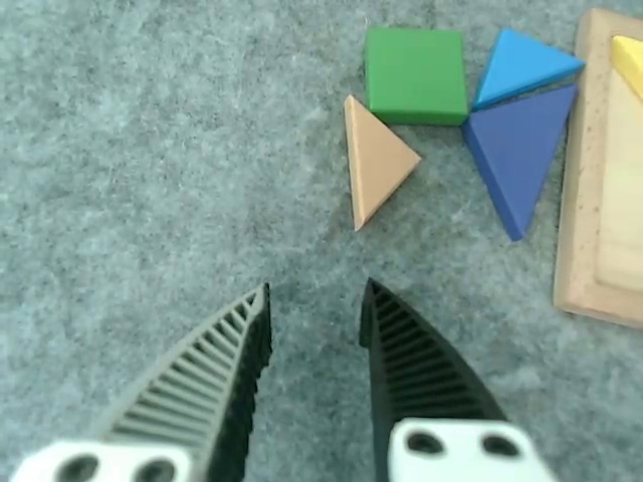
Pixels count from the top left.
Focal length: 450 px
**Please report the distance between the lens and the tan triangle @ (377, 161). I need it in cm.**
15.3 centimeters.

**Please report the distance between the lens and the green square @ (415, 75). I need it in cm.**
16.2 centimeters.

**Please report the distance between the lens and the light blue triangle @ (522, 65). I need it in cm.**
16.8 centimeters.

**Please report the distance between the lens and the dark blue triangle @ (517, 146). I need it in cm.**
16.1 centimeters.

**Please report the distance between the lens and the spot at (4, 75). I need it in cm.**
15.6 centimeters.

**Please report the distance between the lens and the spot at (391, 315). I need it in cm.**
11.7 centimeters.

